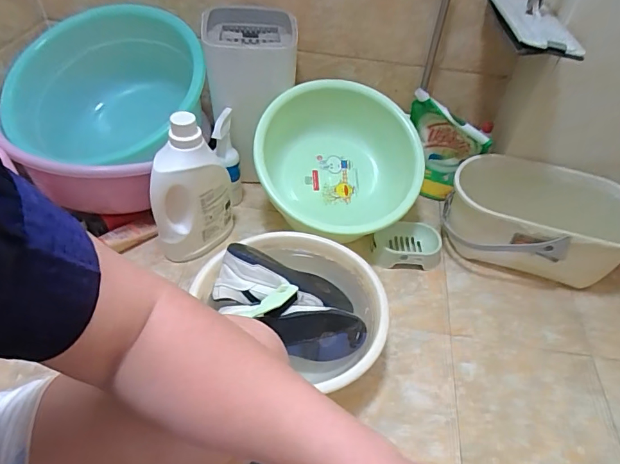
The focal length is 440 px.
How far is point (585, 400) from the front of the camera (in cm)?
78.1

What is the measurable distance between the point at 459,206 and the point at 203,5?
753 millimetres

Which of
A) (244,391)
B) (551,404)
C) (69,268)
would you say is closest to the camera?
(69,268)

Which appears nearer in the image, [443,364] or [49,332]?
[49,332]

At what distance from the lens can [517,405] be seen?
77.4cm

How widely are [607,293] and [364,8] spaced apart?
2.846ft

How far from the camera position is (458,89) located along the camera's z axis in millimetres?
1122

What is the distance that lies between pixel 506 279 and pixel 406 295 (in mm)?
241

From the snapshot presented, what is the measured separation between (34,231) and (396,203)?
805mm

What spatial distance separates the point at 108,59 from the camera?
1042 mm

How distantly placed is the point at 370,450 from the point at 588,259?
82.6 cm

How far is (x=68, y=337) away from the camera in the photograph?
0.256 meters

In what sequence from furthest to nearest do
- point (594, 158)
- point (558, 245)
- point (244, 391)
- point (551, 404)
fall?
1. point (594, 158)
2. point (558, 245)
3. point (551, 404)
4. point (244, 391)

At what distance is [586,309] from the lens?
0.926 metres

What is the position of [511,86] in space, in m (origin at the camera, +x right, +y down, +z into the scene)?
(0.475, -0.338, 1.045)

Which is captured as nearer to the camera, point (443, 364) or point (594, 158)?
point (443, 364)

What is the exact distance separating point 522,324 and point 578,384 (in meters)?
0.147

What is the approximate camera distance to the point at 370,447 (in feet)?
0.881

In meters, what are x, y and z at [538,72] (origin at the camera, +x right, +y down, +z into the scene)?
(0.507, -0.348, 0.982)

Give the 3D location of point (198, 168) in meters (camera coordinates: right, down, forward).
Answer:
(-0.213, -0.119, 0.861)

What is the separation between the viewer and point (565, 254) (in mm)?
890

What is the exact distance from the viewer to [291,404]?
27.4 centimetres

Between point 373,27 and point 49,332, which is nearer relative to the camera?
point 49,332
